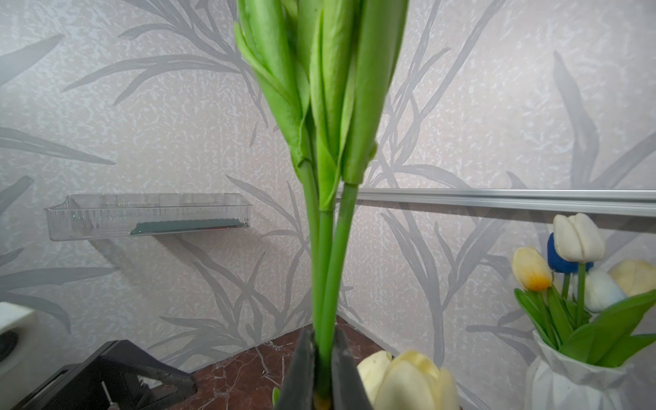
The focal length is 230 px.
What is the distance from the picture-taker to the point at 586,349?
0.223 metres

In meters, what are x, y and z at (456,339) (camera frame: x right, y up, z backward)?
(0.296, -0.267, -0.496)

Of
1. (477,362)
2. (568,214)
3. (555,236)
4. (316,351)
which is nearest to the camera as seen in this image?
(316,351)

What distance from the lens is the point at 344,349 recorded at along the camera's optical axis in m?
0.078

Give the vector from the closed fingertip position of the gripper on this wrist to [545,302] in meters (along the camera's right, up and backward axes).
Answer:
(0.254, -0.050, -0.163)

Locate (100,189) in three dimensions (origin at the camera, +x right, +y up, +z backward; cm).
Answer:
(-48.7, 3.6, -51.4)

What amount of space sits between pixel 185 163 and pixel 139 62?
0.751 feet

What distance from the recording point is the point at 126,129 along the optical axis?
53.0 centimetres

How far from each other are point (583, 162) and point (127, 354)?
0.589 metres

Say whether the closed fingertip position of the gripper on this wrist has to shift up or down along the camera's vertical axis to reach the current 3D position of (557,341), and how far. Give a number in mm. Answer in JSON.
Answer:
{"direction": "down", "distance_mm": 87}

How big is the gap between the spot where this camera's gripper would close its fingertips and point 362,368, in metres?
0.073

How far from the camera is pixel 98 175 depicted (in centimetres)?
50.9

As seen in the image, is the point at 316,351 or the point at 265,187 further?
the point at 265,187

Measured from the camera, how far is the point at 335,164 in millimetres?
70

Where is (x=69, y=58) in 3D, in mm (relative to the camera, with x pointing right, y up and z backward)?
(-514, 287, -474)

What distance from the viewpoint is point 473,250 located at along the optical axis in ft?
1.509

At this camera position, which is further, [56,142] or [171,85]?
[171,85]

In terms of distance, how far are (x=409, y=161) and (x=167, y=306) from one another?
70.3cm

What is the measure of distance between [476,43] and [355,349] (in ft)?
2.280

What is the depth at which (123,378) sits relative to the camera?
0.193 metres

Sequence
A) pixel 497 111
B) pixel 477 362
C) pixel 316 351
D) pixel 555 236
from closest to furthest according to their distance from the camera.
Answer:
1. pixel 316 351
2. pixel 555 236
3. pixel 497 111
4. pixel 477 362

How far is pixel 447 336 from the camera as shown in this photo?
513mm

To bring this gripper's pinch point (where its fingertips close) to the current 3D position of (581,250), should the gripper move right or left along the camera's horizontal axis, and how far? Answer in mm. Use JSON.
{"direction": "right", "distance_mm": 249}

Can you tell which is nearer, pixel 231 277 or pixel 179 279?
pixel 179 279

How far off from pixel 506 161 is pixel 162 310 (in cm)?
82.2

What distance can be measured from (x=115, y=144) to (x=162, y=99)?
0.467 ft

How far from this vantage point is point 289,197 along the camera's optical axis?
2.507ft
